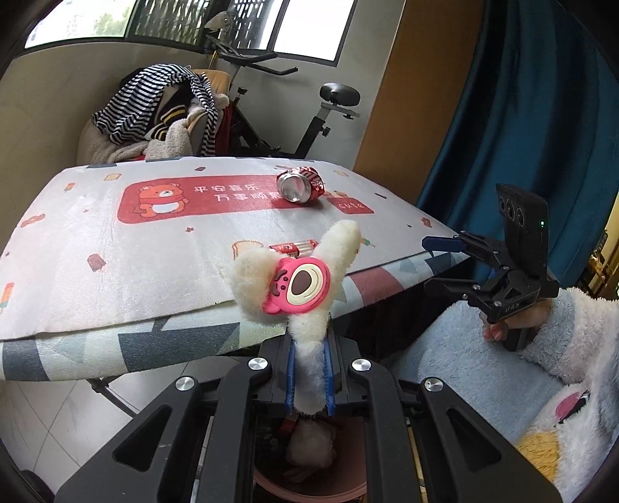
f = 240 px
Q: quick q: point (192,107) under 13 in from the cam?
A: no
Q: Give the depth of point (407,363) relative to the camera. (in inches)
A: 15.5 in
Q: Find the depth of point (200,316). (in inches)
A: 8.0 in
Q: Point (494,365) — depth, in inches?
A: 9.0 in
Q: Which one is closer to the lens, point (412,259) or point (304,96), in this image?
A: point (412,259)
Q: What distance separates point (405,177) from the camera, in inches?
A: 32.6 in
